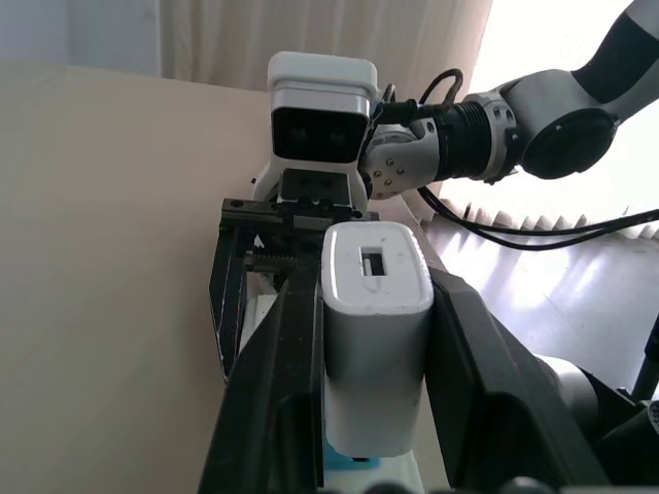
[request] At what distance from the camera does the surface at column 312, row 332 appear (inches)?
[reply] 2.8
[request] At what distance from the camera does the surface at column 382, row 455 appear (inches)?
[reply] 3.9
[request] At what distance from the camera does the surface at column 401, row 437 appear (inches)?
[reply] 3.8
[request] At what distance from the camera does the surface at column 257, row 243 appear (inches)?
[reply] 8.2
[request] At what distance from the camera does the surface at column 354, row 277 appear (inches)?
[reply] 3.3
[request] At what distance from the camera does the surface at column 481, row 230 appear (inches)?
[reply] 14.8
